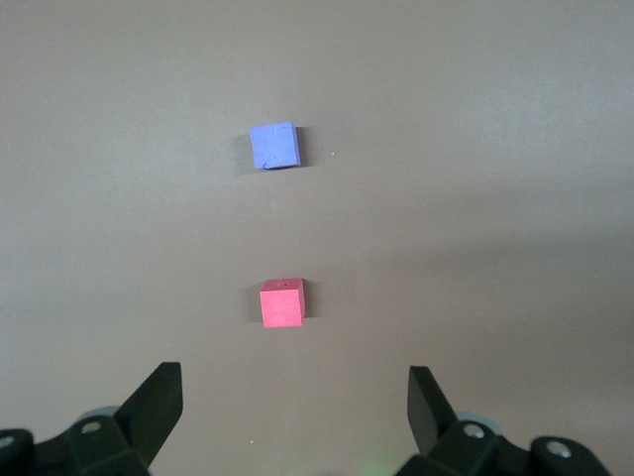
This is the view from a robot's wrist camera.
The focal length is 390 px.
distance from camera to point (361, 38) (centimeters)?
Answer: 56.5 centimeters.
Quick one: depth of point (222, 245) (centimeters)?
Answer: 63.3 centimeters.
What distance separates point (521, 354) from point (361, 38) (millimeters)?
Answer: 570 millimeters.
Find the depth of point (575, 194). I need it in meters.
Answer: 0.592 meters.
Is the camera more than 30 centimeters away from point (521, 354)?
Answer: Yes.
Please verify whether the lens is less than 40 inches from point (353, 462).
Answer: Yes.
